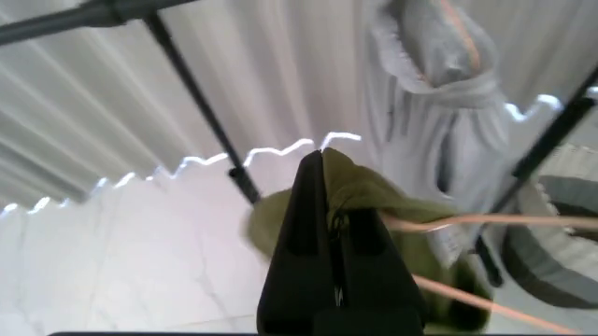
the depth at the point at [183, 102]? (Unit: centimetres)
approx. 127.6 cm
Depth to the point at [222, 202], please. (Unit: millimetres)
approx. 1537 mm
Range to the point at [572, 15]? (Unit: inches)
approx. 42.6 in
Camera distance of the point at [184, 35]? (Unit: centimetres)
approx. 104.3 cm
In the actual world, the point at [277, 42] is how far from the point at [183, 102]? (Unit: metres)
approx. 0.478 m
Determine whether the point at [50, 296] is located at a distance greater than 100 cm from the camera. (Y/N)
Y
